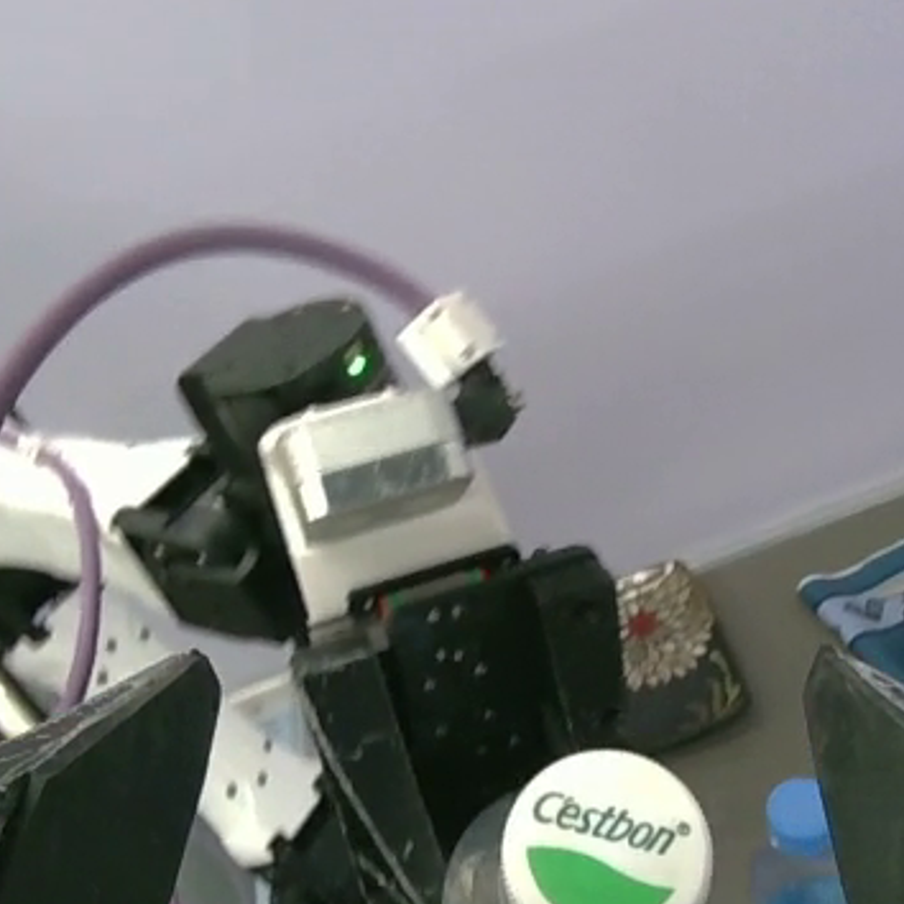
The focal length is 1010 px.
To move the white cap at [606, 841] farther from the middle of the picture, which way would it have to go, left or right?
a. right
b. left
a
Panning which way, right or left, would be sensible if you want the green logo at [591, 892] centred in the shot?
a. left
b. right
b
